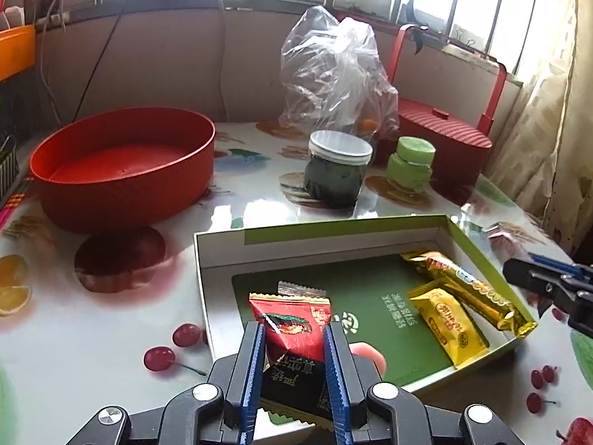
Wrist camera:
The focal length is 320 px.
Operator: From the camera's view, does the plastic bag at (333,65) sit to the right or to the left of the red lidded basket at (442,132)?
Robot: left
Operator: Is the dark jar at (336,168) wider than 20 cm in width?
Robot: Nope.
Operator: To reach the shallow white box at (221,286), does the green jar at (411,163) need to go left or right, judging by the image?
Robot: left
